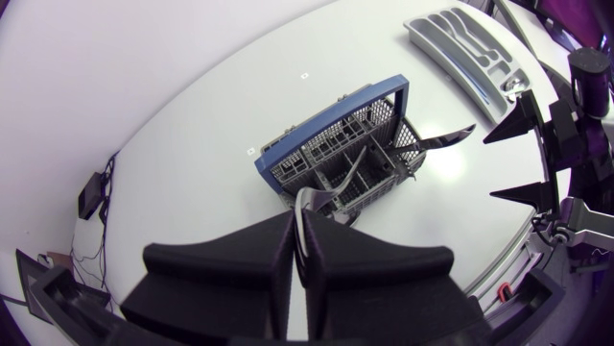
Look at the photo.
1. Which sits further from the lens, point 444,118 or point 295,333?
Point 444,118
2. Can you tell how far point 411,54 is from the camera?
About 48.0 cm
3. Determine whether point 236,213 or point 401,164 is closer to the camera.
Point 401,164
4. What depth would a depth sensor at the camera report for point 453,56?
About 43.3 cm
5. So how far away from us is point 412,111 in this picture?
About 42.7 cm
